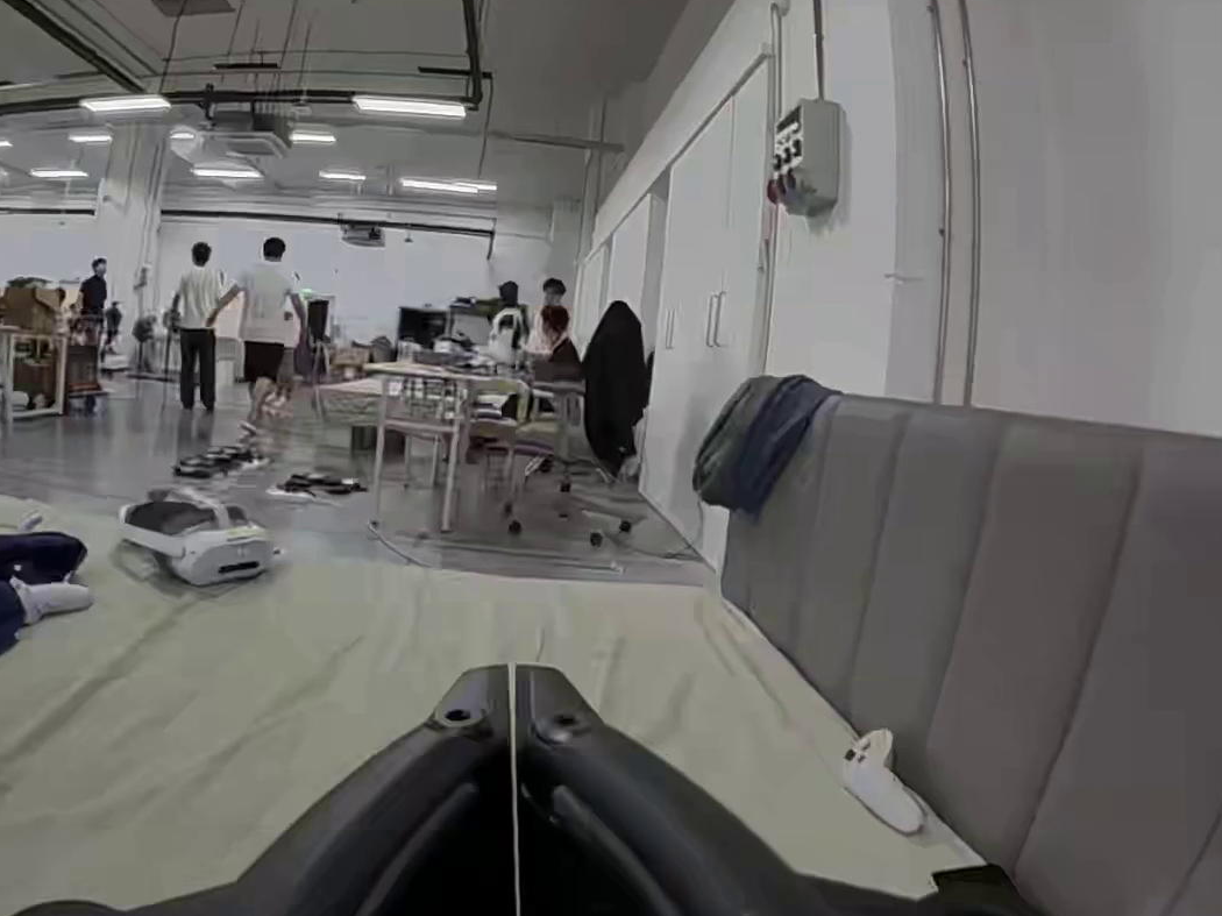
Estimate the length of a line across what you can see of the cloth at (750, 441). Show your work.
Physical size ≈ 23.3 cm
Edge pixels: (712, 504), (791, 376)
Size in pixels = sqrt((791 - 712)^2 + (504 - 376)^2) = 150 px
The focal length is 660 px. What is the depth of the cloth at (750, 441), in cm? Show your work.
Distance from the camera = focal length * physical size / size in pixels = 660 * 23.3 / 150 = 102.5 cm
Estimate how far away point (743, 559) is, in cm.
103.6
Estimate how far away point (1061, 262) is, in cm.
158.1
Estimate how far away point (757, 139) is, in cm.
282.2
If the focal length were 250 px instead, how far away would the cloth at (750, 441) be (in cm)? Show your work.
Distance from the camera = focal length * physical size / size in pixels = 250 * 23.3 / 150 = 38.8 cm
